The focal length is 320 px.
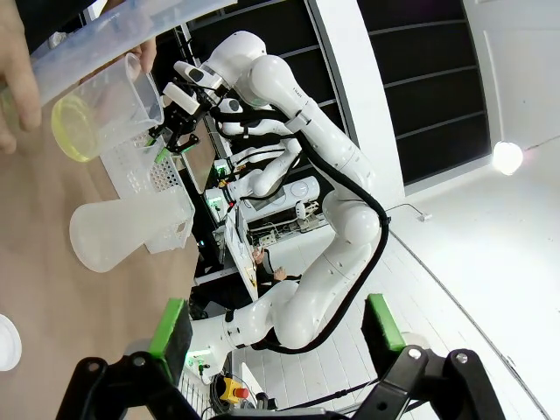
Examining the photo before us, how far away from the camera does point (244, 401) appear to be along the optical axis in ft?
3.326

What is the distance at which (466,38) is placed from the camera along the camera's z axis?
4.036m

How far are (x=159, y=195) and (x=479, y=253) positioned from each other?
400.0cm

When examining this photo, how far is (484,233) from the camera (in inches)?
141.64

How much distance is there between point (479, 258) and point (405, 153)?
2240mm

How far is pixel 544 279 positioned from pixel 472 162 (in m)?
3.078

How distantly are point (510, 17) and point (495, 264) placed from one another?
11.772 feet

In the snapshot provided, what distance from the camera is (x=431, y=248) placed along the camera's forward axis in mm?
3807

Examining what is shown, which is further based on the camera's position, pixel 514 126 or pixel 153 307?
pixel 514 126

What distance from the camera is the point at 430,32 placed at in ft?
13.055

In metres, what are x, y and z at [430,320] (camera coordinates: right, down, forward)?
(1.569, 1.068, 2.870)

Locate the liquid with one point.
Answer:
(73,127)

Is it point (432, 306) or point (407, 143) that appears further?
point (407, 143)

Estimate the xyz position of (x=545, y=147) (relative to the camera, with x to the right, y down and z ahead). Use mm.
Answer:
(4217, -1083, 3624)

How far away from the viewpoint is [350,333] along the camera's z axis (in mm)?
3140

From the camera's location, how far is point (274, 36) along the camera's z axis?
3.814m

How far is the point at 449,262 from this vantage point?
3.450 m

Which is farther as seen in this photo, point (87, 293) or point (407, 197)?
point (407, 197)
